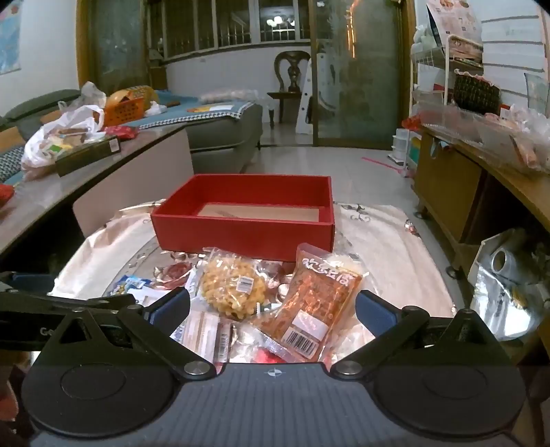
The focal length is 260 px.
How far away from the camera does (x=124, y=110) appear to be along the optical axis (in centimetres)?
100.1

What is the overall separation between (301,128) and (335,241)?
209.8 cm

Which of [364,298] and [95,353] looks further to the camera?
[364,298]

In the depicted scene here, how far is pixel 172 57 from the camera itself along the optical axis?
2.588 meters

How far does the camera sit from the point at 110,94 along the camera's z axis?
70.94 inches

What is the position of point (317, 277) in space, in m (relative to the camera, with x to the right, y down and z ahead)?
(0.047, 0.048, 0.272)

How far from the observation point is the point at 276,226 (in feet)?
1.113

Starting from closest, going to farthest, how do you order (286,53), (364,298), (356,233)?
(364,298), (356,233), (286,53)

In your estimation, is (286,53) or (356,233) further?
(286,53)

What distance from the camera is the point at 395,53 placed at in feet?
4.667

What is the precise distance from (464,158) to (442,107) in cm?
18.1

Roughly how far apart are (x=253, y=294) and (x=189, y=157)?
755mm

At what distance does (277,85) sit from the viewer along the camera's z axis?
105.83 inches

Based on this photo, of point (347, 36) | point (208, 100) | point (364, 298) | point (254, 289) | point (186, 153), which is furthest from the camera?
point (347, 36)

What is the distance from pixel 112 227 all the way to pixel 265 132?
220.8 centimetres

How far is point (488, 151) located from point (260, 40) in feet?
9.947

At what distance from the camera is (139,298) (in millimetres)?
270

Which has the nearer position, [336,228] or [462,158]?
[336,228]

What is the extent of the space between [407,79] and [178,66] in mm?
2737

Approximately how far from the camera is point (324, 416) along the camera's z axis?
4.1cm

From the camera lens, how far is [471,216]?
1.778 feet

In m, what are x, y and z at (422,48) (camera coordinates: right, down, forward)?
(0.687, -0.851, 0.804)

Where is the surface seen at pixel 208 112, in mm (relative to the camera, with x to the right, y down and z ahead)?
(-259, -473, 910)
